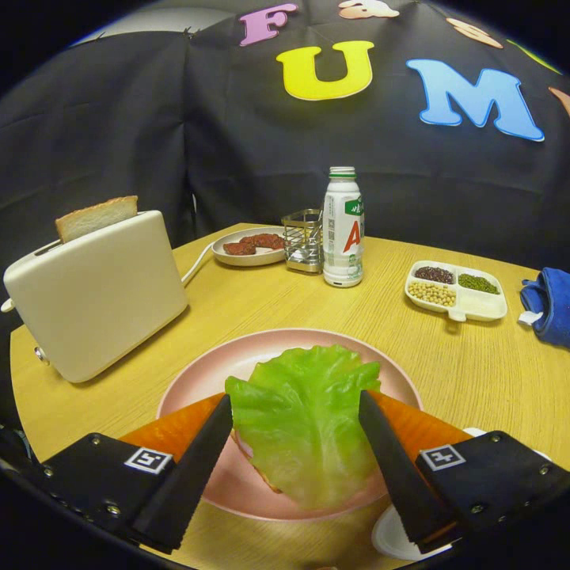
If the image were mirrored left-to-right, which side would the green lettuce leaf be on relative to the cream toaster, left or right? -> left
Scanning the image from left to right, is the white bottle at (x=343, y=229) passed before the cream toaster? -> no
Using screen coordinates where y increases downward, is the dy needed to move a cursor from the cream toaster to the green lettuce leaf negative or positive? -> positive
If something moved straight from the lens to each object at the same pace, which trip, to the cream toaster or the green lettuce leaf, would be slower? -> the cream toaster
